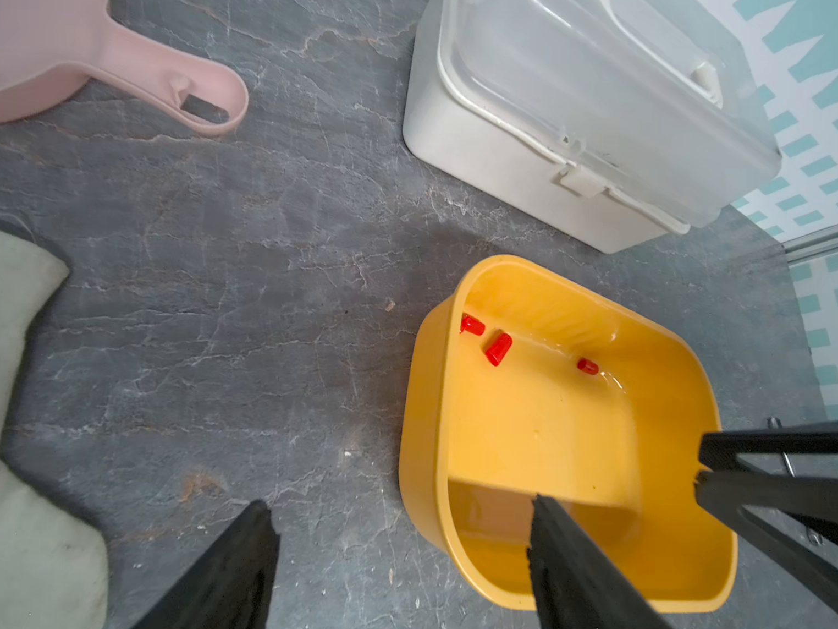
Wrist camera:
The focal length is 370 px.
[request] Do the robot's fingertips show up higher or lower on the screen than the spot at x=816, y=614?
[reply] higher
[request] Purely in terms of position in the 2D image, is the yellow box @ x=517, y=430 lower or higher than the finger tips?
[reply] higher
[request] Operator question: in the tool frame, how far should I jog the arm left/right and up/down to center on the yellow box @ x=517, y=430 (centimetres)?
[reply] right: 8.7 cm; down: 10.0 cm
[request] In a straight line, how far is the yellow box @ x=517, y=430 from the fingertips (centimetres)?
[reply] roughly 19.2 cm
